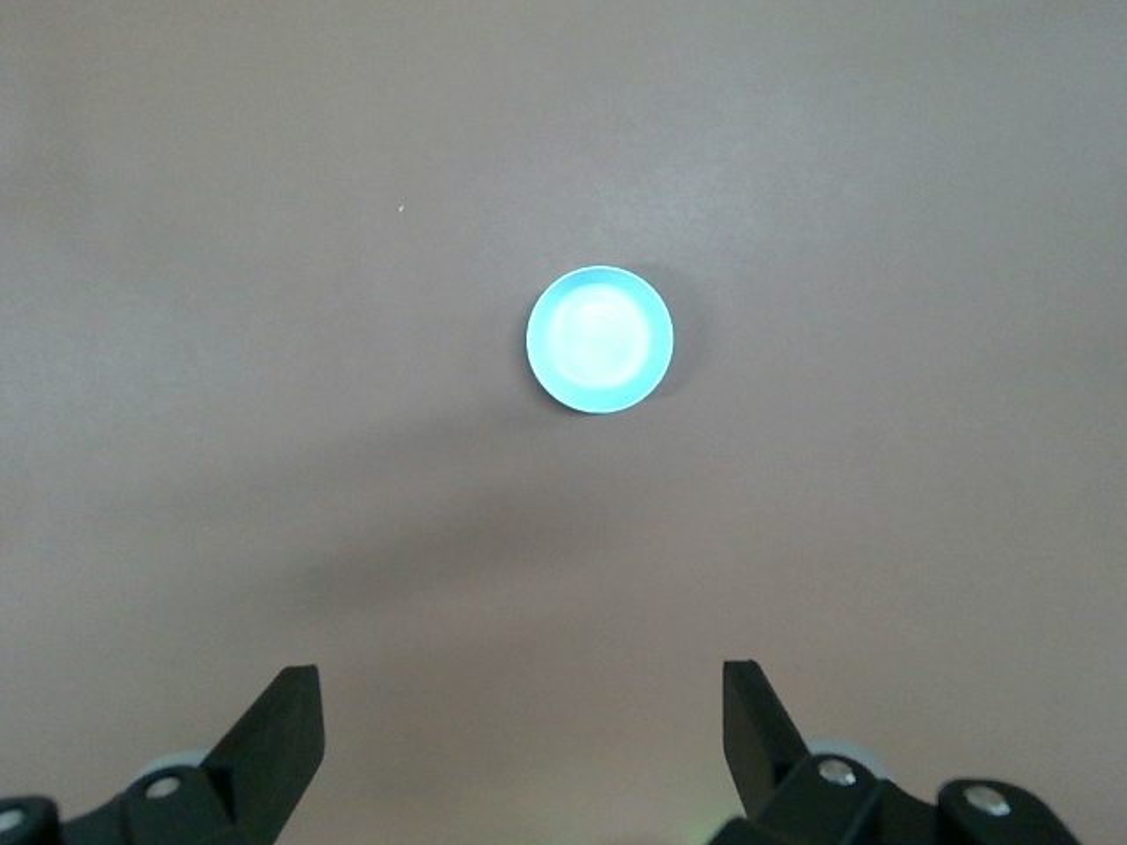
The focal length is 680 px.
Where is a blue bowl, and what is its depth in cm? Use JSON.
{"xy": [601, 326], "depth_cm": 59.6}
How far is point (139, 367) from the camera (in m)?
0.611
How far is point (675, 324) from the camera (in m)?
0.602
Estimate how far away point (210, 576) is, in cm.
64.8
